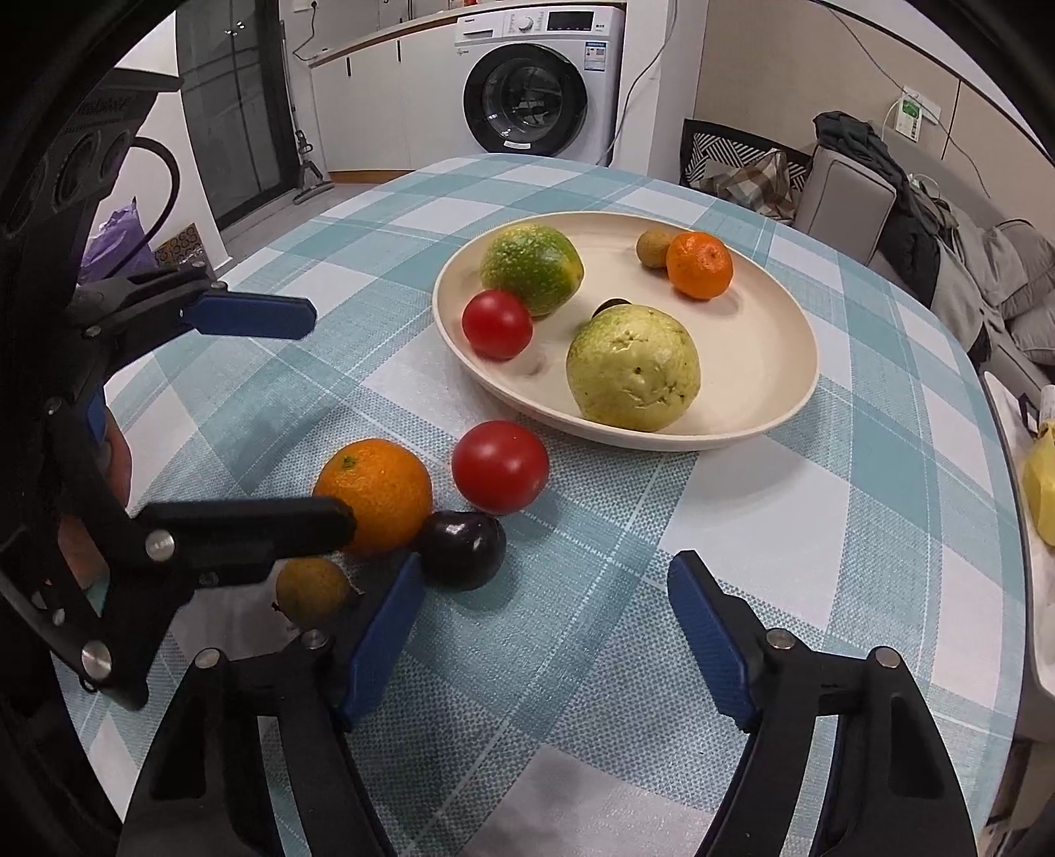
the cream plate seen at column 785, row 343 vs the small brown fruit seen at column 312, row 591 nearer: The small brown fruit
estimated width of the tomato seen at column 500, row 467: 1.2 in
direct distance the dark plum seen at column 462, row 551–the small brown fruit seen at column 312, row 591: 1.9 in
